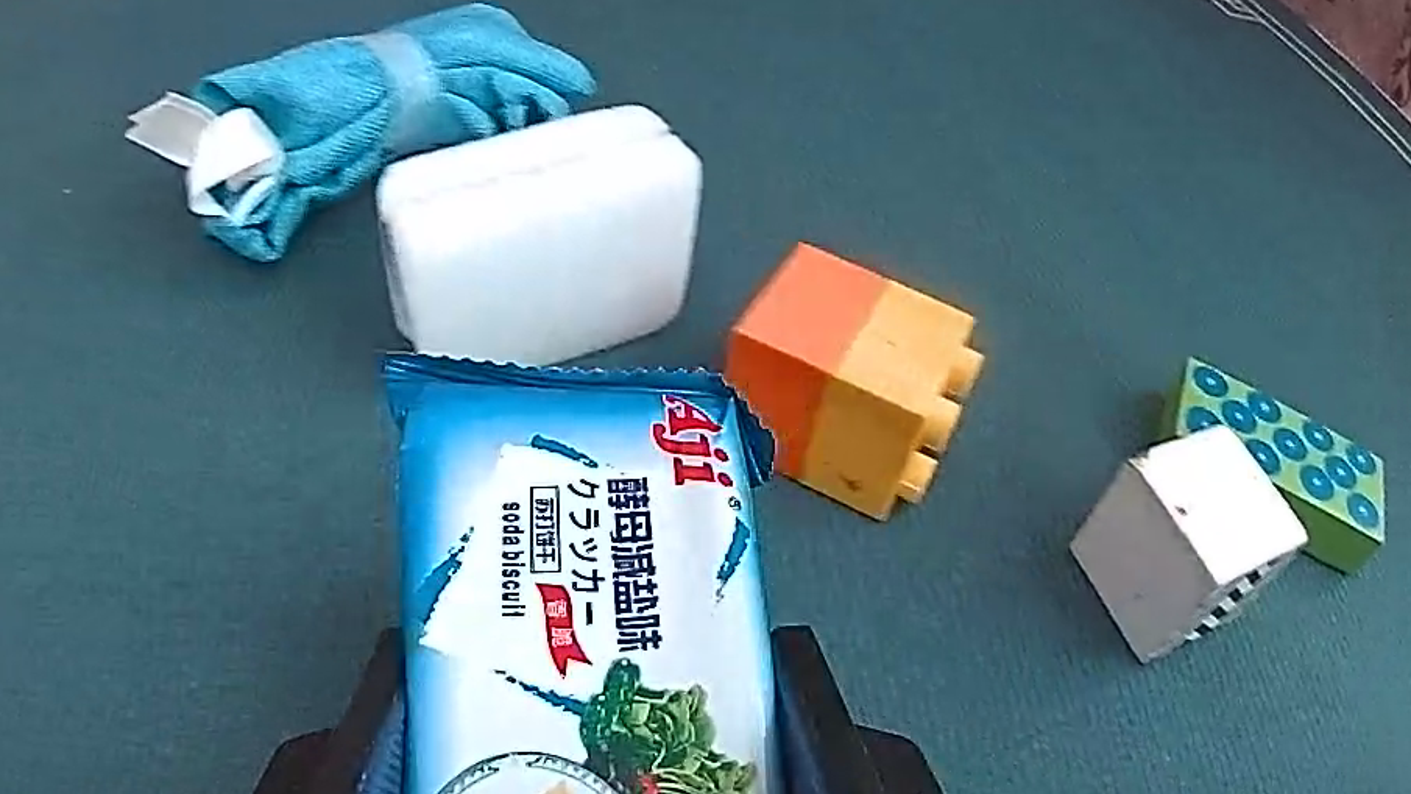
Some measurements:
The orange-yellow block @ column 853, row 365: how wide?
4.3 centimeters
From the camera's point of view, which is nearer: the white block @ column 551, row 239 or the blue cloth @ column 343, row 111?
the white block
